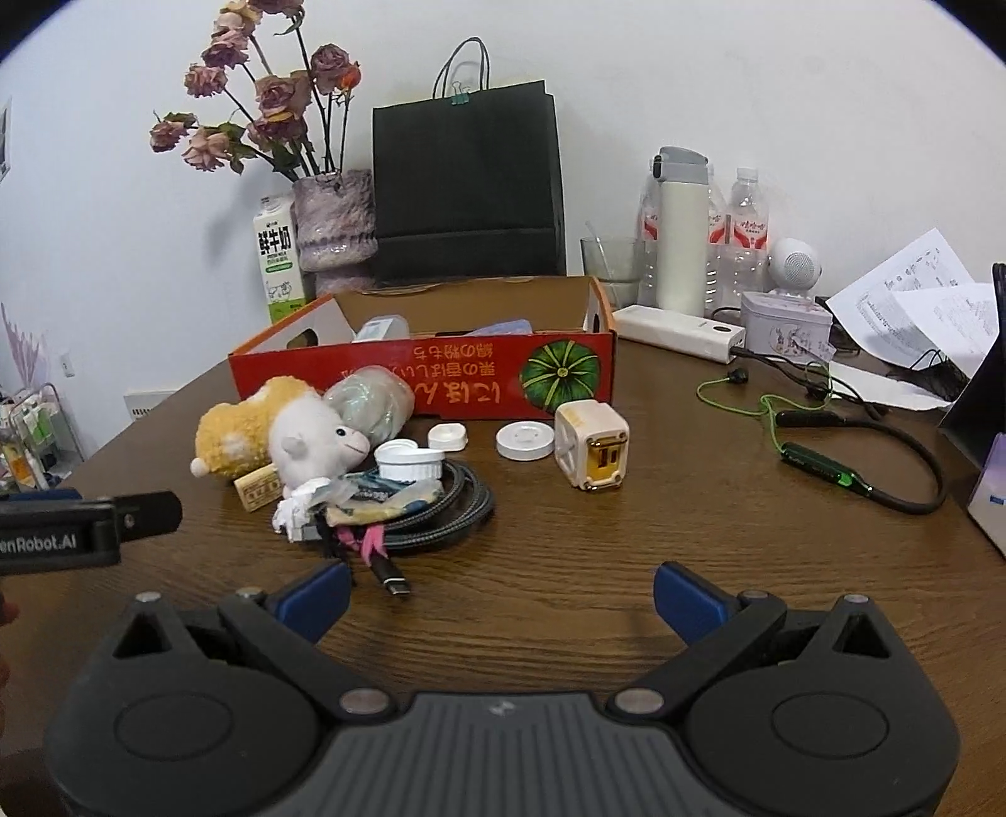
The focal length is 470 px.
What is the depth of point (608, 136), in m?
0.555
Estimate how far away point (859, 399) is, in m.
0.347
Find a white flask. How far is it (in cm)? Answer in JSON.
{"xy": [679, 233], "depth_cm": 48.4}
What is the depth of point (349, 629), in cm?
20.1
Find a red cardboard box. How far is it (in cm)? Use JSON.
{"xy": [441, 378], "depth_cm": 34.9}
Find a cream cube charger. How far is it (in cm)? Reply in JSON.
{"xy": [595, 453], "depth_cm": 26.9}
